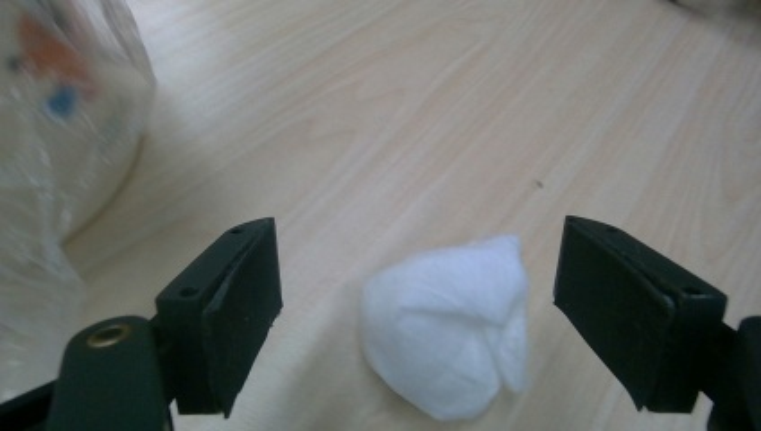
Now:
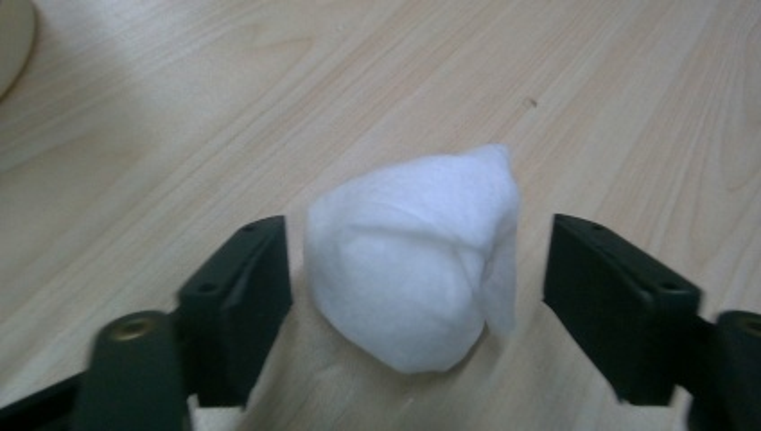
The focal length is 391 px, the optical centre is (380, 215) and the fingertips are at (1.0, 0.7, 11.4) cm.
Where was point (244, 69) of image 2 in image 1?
[302, 158]
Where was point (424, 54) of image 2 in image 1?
[447, 142]
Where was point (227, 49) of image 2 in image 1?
[287, 141]
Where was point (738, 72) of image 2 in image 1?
[716, 153]
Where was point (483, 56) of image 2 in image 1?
[497, 143]
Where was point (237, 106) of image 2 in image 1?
[297, 192]
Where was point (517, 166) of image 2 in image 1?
[526, 242]
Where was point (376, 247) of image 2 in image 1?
[420, 324]
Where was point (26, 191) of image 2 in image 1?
[139, 266]
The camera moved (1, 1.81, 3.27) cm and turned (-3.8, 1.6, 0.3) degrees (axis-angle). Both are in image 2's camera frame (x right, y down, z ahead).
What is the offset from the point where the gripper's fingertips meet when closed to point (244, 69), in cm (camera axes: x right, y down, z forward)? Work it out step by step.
Match in image 1: (302, 158)
Lens distortion: small
With the camera's turn undone = (302, 158) rotated by (3.8, -1.6, -0.3) degrees = (289, 131)
Shift in y = 131 - 69 = 62 px
Pixels from centre = 131 - 215 = -84 px
Depth = (focal length * move down - pixels from centre * move ahead) / shift = (391 * 1.81 - (-84) * 3.27) / 62 = (707.71 - (-274.68)) / 62 = 982.39 / 62 = 15.8 cm
Right of the camera = (x - centre x) * depth / focal length = (244 - 380) * 15.8 / 391 = -5.5 cm
Down from the camera = (y - centre y) * depth / focal length = (69 - 215) * 15.8 / 391 = -5.9 cm
Offset = (right, down, depth) - fingertips = (-5.5, -5.9, 15.8) - (1.0, 0.7, 11.4) = (-6.5, -6.6, 4.4) cm
Between the fingers? no
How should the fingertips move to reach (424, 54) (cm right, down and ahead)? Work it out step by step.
Match in image 1: (447, 142)
Lens distortion: small
With the camera's turn undone = (447, 142) rotated by (3.8, -1.6, -0.3) degrees = (436, 115)
Shift in y = 115 - 54 = 61 px
Pixels from centre = 115 - 215 = -100 px
Depth = (focal length * move down - pixels from centre * move ahead) / shift = (391 * 1.81 - (-100) * 3.27) / 61 = (707.71 - (-327)) / 61 = 1034.71 / 61 = 17.0 cm
Right of the camera = (x - centre x) * depth / focal length = (424 - 380) * 17.0 / 391 = 1.9 cm
Down from the camera = (y - centre y) * depth / focal length = (54 - 215) * 17.0 / 391 = -7.0 cm
Offset = (right, down, depth) - fingertips = (1.9, -7.0, 17.0) - (1.0, 0.7, 11.4) = (0.9, -7.7, 5.6) cm
Between the fingers? no
